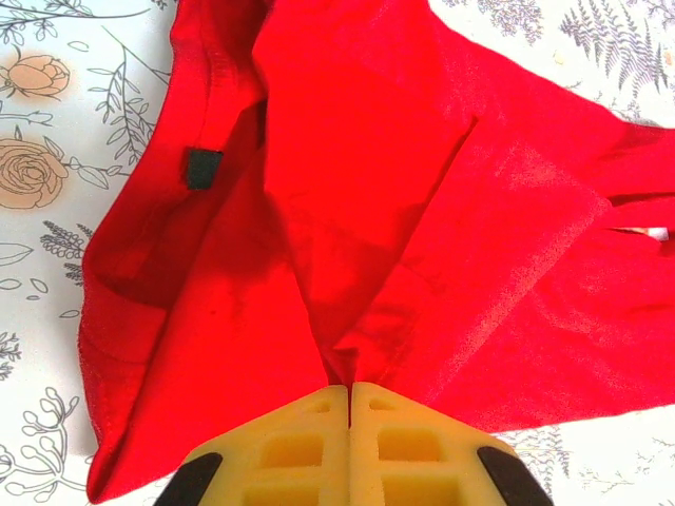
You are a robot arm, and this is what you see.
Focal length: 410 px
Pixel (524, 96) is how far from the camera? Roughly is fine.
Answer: 11 inches from the camera.
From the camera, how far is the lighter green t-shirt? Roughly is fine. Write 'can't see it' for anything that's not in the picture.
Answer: can't see it
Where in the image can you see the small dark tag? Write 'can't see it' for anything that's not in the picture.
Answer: (205, 166)
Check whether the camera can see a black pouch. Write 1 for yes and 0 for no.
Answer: 0
